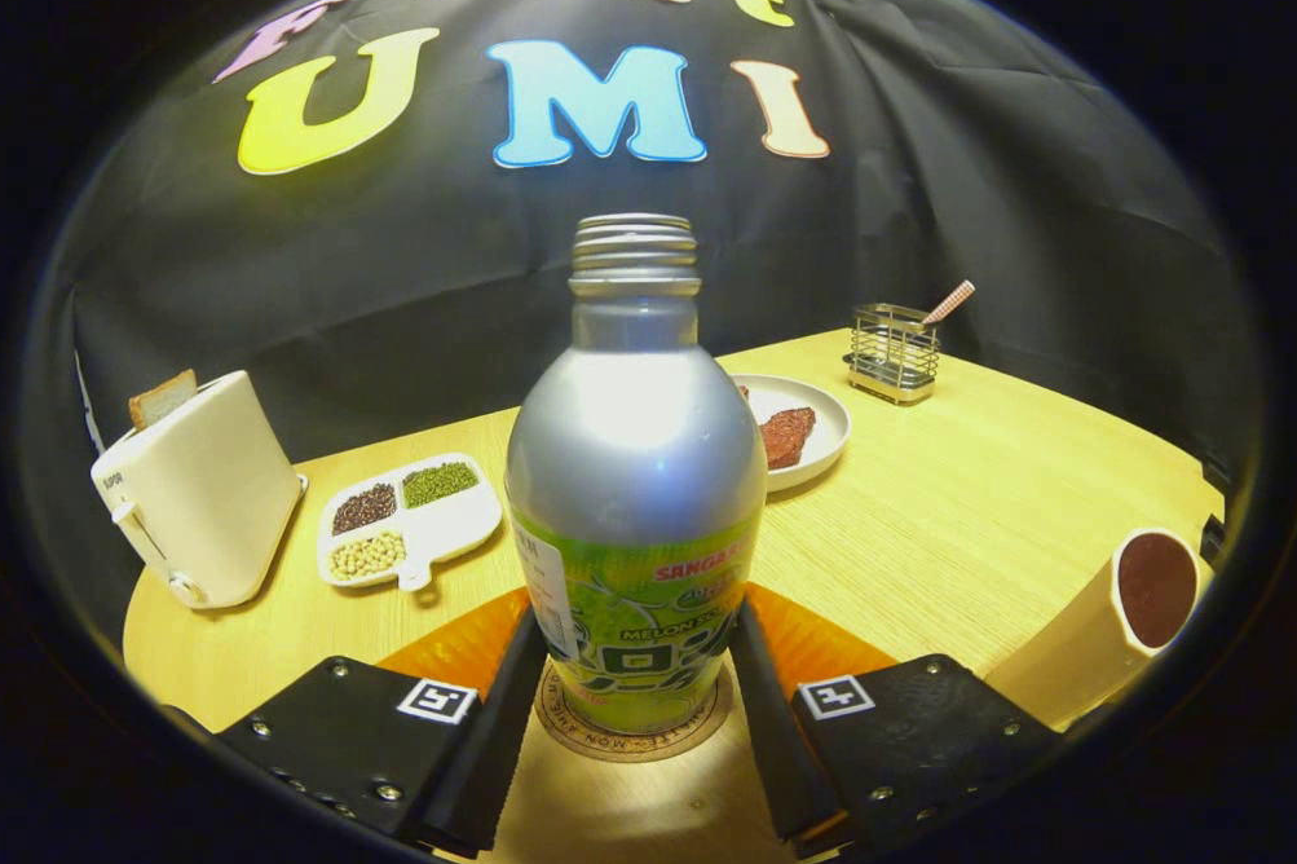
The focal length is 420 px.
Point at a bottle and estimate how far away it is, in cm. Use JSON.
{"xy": [635, 452], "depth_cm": 7.9}
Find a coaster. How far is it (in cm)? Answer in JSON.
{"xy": [590, 736], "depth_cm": 12.0}
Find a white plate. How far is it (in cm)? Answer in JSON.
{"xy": [779, 393], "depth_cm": 43.6}
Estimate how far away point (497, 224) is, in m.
0.47
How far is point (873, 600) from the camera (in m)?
0.19
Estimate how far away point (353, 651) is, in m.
0.17
